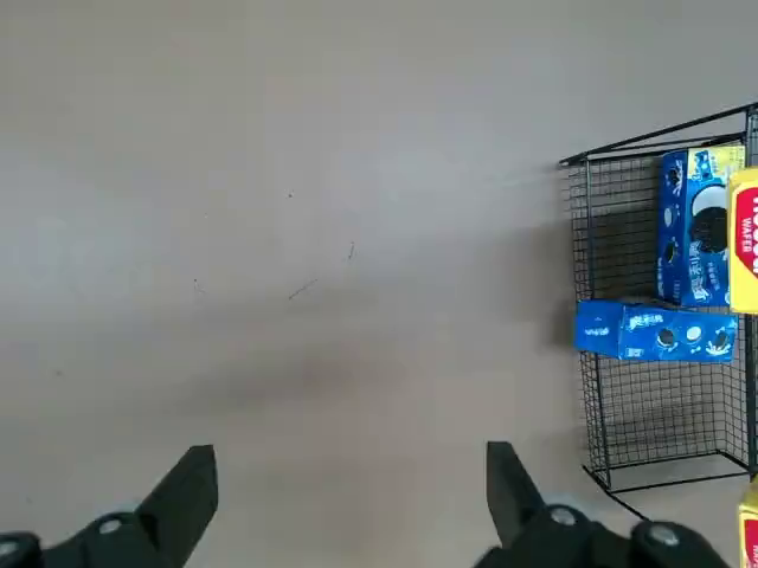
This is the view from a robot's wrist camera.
To grasp the box located at (620, 330), the gripper must open about 5.4cm.
The box located at (620, 330) sits 45.0cm from the camera.
